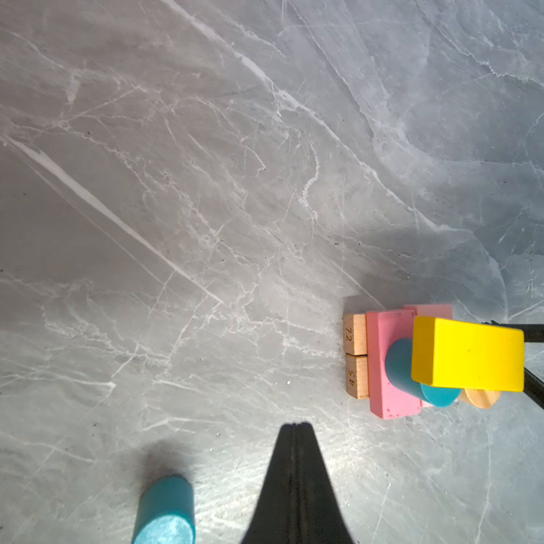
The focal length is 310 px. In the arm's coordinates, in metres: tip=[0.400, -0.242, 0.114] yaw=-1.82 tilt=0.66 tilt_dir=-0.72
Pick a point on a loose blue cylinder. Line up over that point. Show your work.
Loose blue cylinder: at (164, 509)
Where the gripper would land: (240, 374)
Gap right in the image ≈ -0.040 m
Gap up in the image ≈ -0.051 m
Image right, in the arm's axes = (cos(yaw), sin(yaw)) = (cos(-1.82), sin(-1.82)) = (-0.247, -0.969)
Image up, in the arm's axes = (-sin(yaw), cos(yaw)) = (0.969, -0.247)
Move = gap right × image right + gap up × image up = -0.040 × (-0.247, -0.969) + (-0.051) × (0.969, -0.247) = (-0.040, 0.051) m
Target = tip + move = (0.400, -0.242) + (-0.040, 0.051) = (0.360, -0.191) m
Distance to move = √((-0.040)² + 0.051²) = 0.065 m
Already lined up (within 0.02 m)? 0.065 ≥ 0.02, so no
